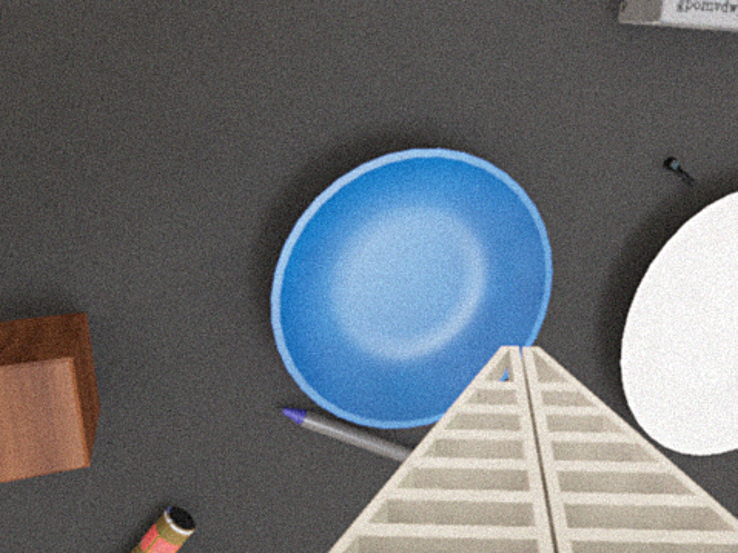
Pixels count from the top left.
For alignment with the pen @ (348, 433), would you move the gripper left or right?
Left.

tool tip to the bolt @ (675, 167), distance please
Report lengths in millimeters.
239 millimeters.

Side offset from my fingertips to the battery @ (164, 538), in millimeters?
Left: 126 millimeters.

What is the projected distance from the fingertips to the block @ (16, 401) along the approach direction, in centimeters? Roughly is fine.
6 centimeters.

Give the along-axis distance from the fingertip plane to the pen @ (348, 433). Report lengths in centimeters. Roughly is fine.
11 centimeters.

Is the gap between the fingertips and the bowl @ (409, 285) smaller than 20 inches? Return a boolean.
True

